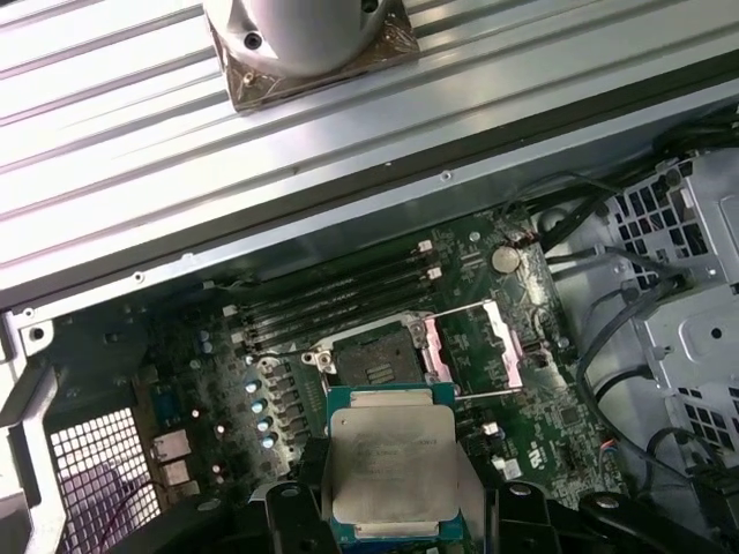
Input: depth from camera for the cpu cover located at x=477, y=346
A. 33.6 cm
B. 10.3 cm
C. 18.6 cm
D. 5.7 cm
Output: A. 33.6 cm
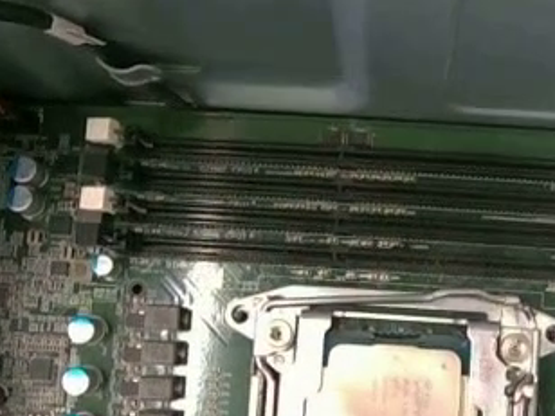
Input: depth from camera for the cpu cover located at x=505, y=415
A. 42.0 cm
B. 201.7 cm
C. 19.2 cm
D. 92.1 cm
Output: C. 19.2 cm
